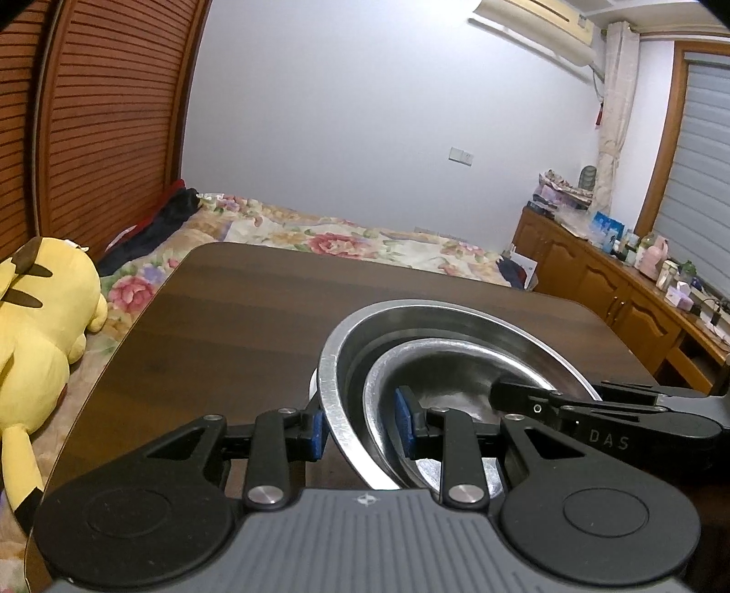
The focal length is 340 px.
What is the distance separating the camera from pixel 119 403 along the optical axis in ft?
0.625

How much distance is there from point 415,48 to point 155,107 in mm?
1637

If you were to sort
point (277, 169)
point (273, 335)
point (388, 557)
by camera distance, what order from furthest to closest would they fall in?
point (277, 169) → point (273, 335) → point (388, 557)

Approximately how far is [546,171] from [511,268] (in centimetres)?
121.1

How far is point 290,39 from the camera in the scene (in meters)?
1.527

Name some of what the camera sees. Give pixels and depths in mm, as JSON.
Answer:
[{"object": "smaller steel bowl", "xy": [450, 365], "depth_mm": 211}, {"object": "large shiny steel bowl", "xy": [479, 329], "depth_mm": 222}, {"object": "dark wooden table", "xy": [256, 319], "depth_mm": 316}]

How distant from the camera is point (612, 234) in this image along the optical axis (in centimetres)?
152.1

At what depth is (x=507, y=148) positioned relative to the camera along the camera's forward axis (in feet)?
6.626

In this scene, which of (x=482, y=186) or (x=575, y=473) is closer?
(x=575, y=473)

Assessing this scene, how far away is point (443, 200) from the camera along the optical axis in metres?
2.212

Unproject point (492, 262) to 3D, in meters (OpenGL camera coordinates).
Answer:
(0.580, 0.262, -1.516)

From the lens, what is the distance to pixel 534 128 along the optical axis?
6.367 ft

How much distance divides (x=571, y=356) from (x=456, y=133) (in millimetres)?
2035

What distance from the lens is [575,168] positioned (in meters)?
2.092

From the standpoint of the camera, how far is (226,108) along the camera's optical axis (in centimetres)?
172.2

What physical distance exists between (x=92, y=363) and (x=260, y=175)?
1834 millimetres

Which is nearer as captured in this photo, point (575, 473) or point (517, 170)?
point (575, 473)

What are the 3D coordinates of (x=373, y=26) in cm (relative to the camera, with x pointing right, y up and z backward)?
(2.5, 180.2, -152.6)
